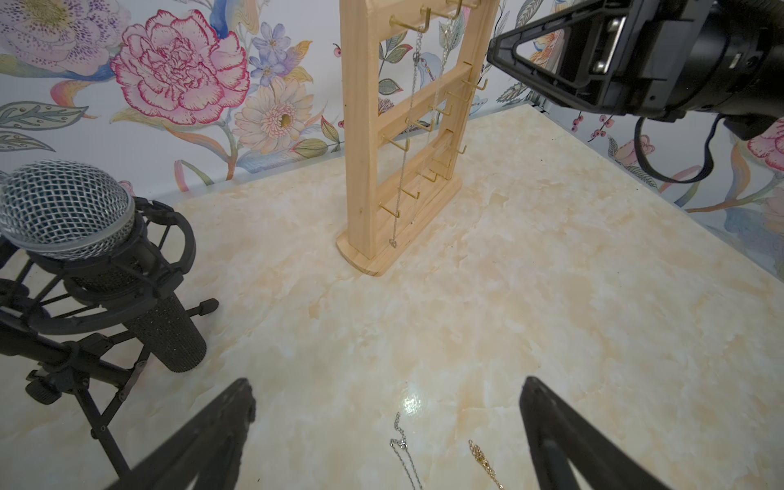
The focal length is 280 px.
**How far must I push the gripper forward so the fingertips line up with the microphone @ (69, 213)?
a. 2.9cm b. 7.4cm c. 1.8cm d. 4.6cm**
b.

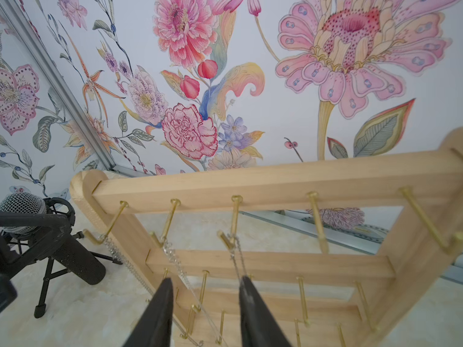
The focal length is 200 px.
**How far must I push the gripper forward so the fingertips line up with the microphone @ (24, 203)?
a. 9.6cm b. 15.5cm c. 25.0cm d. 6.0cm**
b.

